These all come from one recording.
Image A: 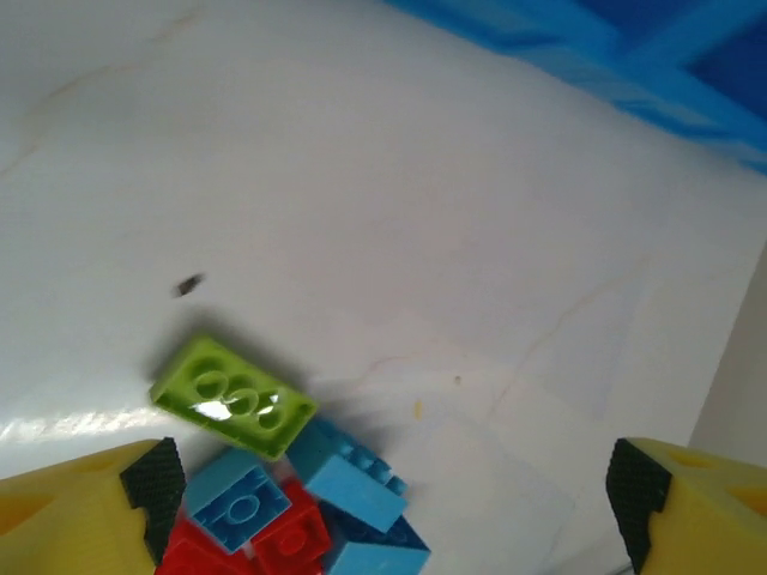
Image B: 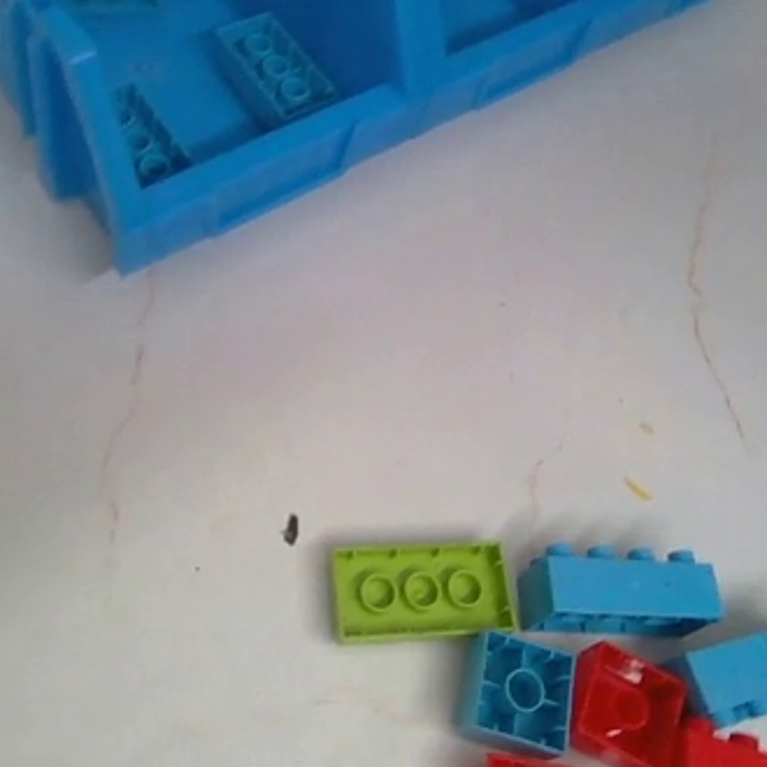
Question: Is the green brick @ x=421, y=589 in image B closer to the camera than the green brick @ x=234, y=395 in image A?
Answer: No.

